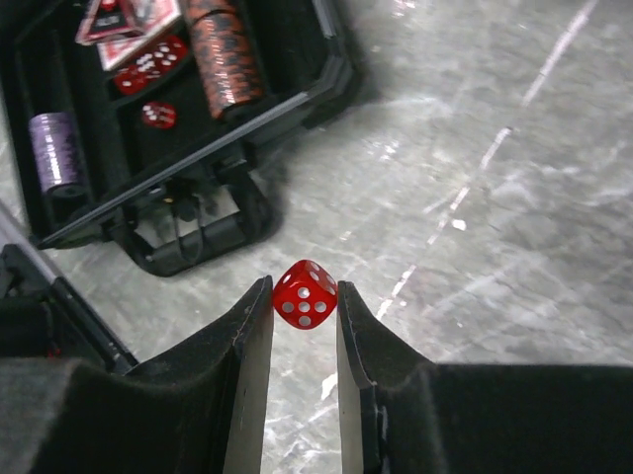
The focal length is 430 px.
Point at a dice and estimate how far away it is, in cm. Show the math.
Position in the image: (307, 286)
Endpoints: (285, 320), (326, 270)
Size in pixels = √((326 − 285)² + (320 − 270)²) = 65 px
True size ≈ 2.2 cm
Distance = focal length × true size ÷ size in pixels = 430 × 2.2 ÷ 65 = 14.6 cm
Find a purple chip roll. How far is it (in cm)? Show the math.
Position in the image: (50, 125)
Endpoints: (48, 114), (64, 197)
Size in pixels = √((64 − 48)² + (197 − 114)²) = 85 px
True size ≈ 7.4 cm
Distance = focal length × true size ÷ size in pixels = 430 × 7.4 ÷ 85 = 37.4 cm
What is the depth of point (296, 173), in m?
0.310
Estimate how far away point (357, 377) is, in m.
0.068
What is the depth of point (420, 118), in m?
0.269
